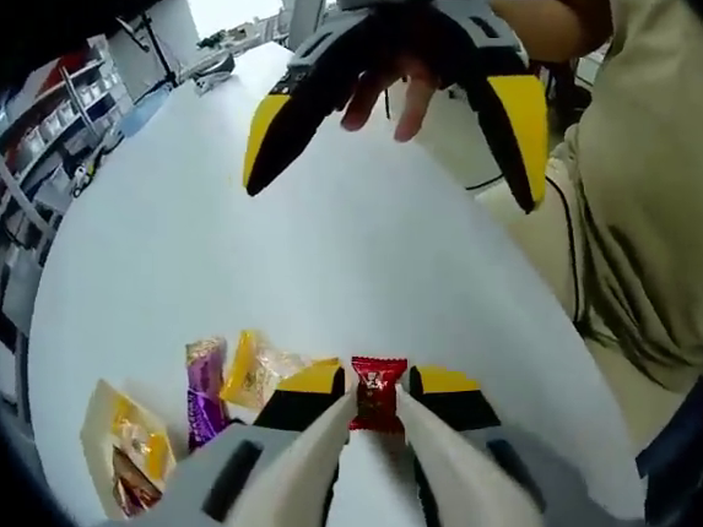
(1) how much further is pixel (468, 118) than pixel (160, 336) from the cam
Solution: By about 1319 mm.
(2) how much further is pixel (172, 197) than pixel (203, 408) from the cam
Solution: By about 158 mm.
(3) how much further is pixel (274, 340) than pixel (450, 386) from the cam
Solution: By about 82 mm.
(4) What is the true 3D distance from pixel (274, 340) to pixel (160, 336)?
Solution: About 124 mm.
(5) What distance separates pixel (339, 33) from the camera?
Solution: About 94 mm from the camera.
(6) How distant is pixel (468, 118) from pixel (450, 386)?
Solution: My estimate is 1948 mm.
